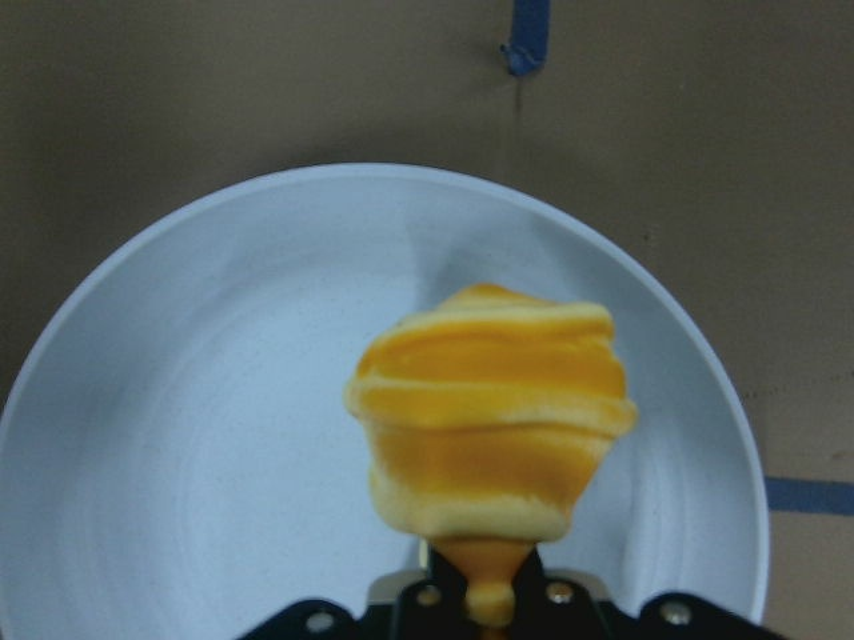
In the eye-in-hand camera, how far vertically is the plate at (184,454) from the gripper's approach line? Report lengths in mm. Roughly is fine. Answer in a sentence. -> Aligning the fingers with the plate at (184,454), as seen in the wrist camera, takes a vertical move of 19mm up.
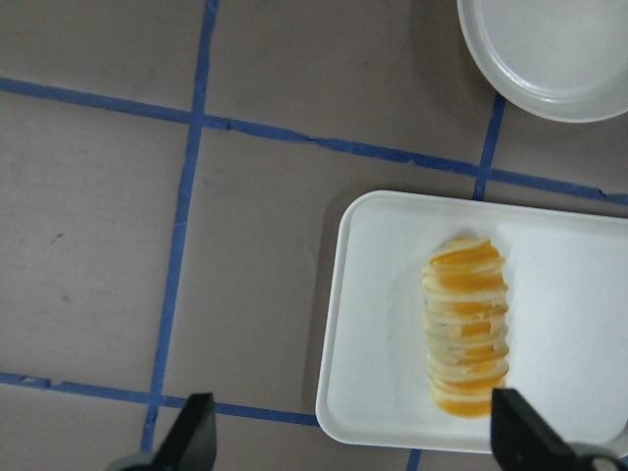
In the eye-in-hand camera, how far vertically is the plate at (565,270) from the gripper's approach line? Report lengths in mm. Roughly is fine. Answer in a sentence. -> Aligning the fingers with the plate at (565,270), as seen in the wrist camera, takes a vertical move of 6mm up.
